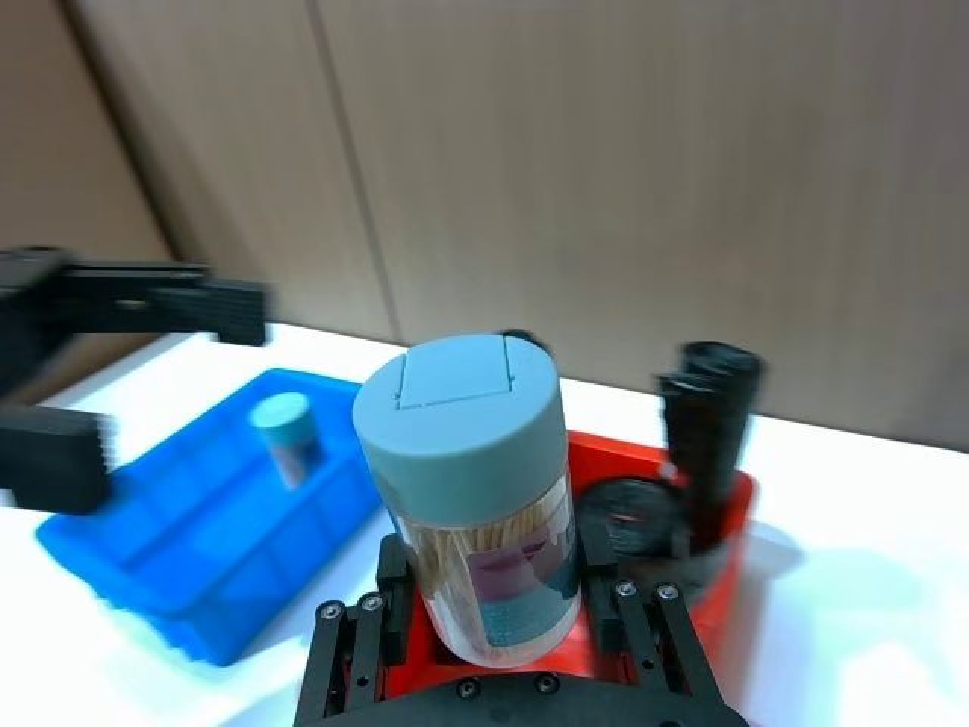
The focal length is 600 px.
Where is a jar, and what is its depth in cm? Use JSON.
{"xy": [471, 502], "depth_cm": 11.6}
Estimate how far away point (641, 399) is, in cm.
58.5
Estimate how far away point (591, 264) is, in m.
0.546
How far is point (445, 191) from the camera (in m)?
0.591
